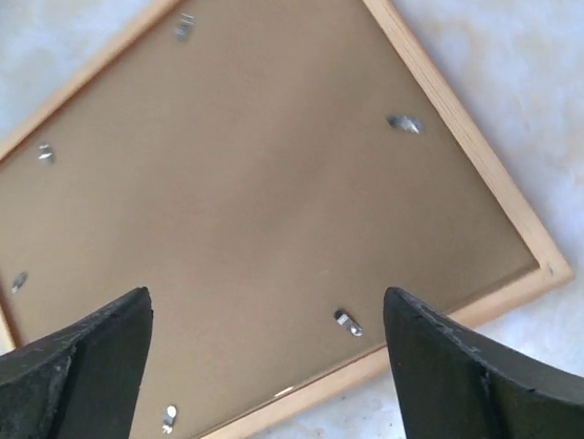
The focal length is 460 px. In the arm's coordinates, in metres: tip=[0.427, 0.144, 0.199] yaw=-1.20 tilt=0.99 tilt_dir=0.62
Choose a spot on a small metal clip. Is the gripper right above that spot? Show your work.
Small metal clip: at (342, 316)
Going straight down, the gripper lands at: (357, 285)
Gap right in the image: about -0.010 m
Gap up in the image: about -0.022 m
Image right, in the arm's axes = (cos(yaw), sin(yaw)) = (cos(-1.20), sin(-1.20)) = (0.362, -0.932)
Image up, in the arm's axes = (-sin(yaw), cos(yaw)) = (0.932, 0.362)
Move = gap right * image right + gap up * image up = -0.010 * (0.362, -0.932) + (-0.022) * (0.932, 0.362) = (-0.024, 0.001) m
Goal = tip + move = (0.427, 0.144) + (-0.024, 0.001) = (0.403, 0.145) m
Length of the move = sqrt((-0.024)^2 + 0.001^2) = 0.024 m
Lined up (within 0.02 m)? 0.024 >= 0.02, so no
